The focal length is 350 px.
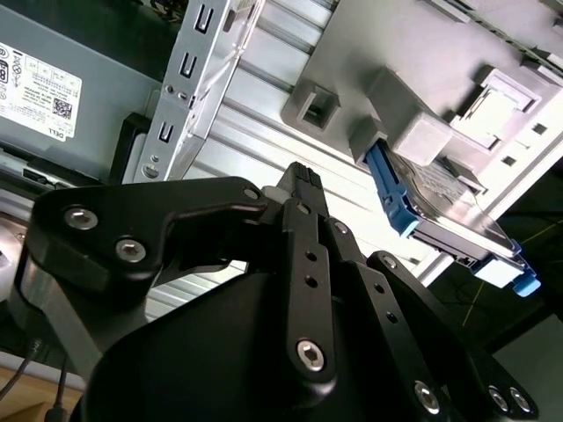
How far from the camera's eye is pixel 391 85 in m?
0.283

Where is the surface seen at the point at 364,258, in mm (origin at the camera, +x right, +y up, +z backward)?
(31, -18, -127)

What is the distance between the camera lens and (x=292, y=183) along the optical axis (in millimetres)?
148

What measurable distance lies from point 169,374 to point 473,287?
175.3 centimetres

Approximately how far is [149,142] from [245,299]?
136mm

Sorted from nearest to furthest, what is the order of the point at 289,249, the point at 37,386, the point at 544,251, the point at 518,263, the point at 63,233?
the point at 63,233, the point at 289,249, the point at 518,263, the point at 37,386, the point at 544,251

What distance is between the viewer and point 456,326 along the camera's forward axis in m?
0.100

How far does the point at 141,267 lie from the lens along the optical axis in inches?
2.74

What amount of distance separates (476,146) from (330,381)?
345 millimetres

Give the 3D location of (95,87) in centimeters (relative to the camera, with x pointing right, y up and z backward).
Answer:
(-10.0, 6.6, -18.7)

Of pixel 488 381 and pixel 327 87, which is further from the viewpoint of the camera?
pixel 327 87

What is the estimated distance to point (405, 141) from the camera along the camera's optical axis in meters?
0.208

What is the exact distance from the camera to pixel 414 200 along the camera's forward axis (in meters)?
0.237

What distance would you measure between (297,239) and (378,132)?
0.239 m

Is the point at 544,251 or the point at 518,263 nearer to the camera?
the point at 518,263

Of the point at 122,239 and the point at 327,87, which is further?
the point at 327,87

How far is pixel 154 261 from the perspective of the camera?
0.238 feet

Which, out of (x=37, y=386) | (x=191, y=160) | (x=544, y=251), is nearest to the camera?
(x=191, y=160)

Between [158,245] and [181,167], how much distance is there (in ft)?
0.769

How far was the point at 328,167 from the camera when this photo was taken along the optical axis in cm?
38.1

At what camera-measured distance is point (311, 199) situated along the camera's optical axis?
136mm

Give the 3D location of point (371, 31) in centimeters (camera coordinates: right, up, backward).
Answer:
(8.0, 15.6, -30.1)

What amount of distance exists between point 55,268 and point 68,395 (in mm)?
1042
